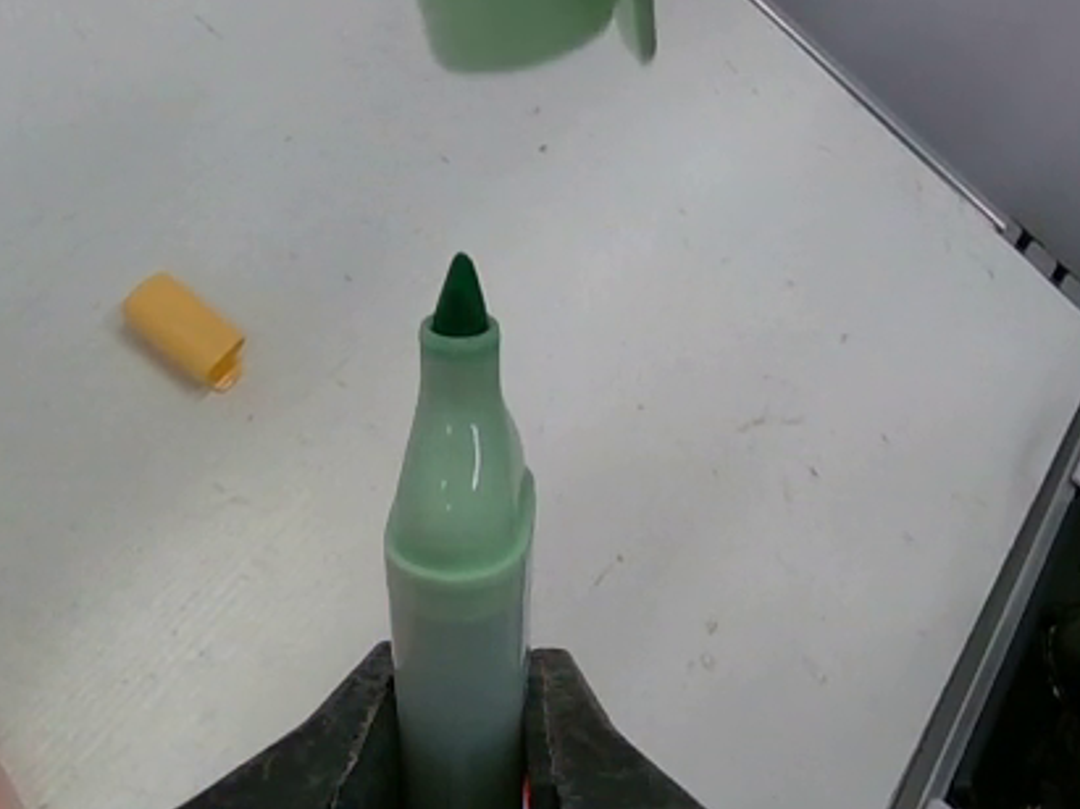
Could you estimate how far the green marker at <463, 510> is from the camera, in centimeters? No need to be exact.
10

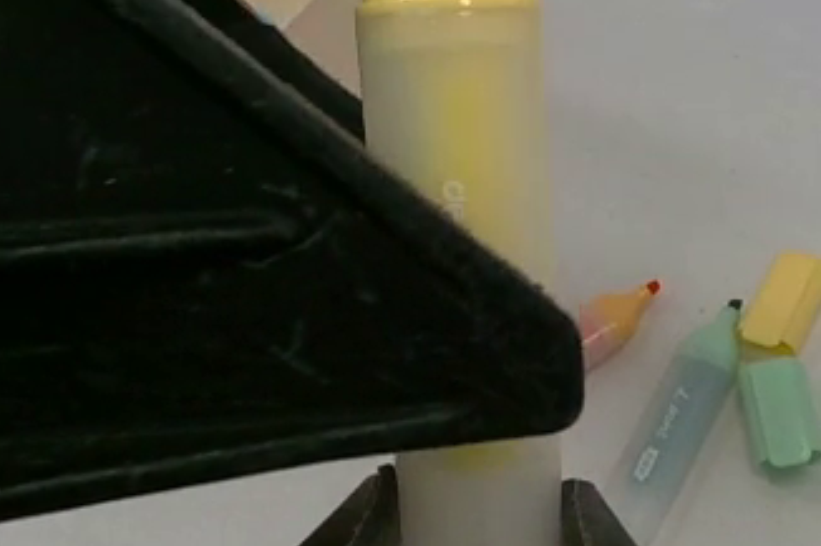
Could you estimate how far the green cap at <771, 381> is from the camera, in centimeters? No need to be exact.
35

